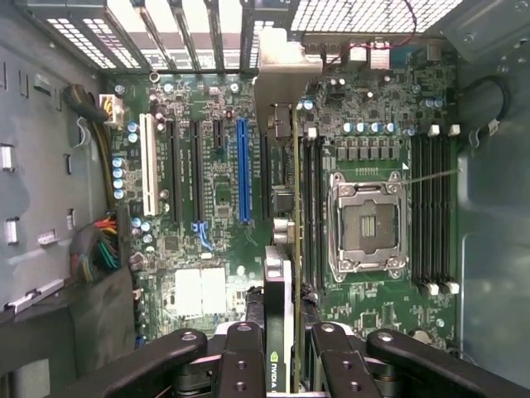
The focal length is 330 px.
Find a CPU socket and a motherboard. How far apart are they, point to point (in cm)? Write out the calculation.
CPU socket: pixel (367, 220), depth ≈ 30.7 cm
Motherboard: pixel (378, 128), depth ≈ 29.7 cm
Offset across the image ≈ 8.4 cm
Depth offset = 30.7 − 29.7 = 1.0 cm
Total distance = √(offset across the image² + depth offset²) = √(8.4² + 1.0²) = 8.5 cm
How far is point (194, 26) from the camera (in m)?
0.21
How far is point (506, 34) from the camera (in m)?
0.22
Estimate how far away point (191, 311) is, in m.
0.29
